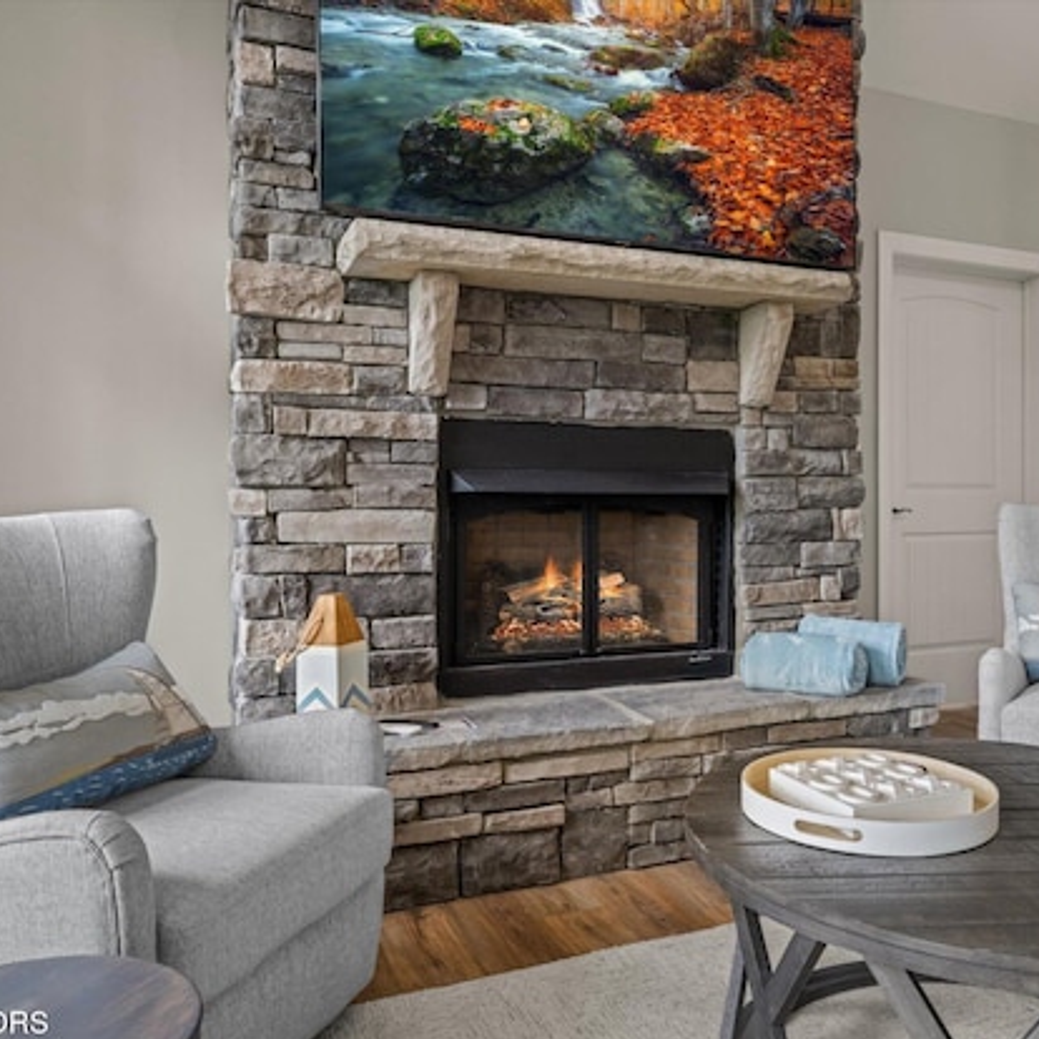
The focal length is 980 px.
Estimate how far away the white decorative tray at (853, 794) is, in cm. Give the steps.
Edges: (739, 791), (1000, 814)
True size ≈ 36.1 cm
Apparent size = √((1000 - 739)² + (814 - 791)²) = 262 px
Distance = focal length × true size / apparent size = 980 × 36.1 / 262 = 135.0 cm
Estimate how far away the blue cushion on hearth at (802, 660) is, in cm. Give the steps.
Edges: (738, 658), (868, 669)
True size ≈ 38.8 cm
Apparent size = √((868 - 738)² + (669 - 658)²) = 130 px
Distance = focal length × true size / apparent size = 980 × 38.8 / 130 = 292.5 cm
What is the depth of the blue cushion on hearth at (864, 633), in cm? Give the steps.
Edges: (797, 629), (907, 640)
True size ≈ 33.5 cm
Apparent size = √((907 - 797)² + (640 - 629)²) = 111 px
Distance = focal length × true size / apparent size = 980 × 33.5 / 111 = 295.8 cm
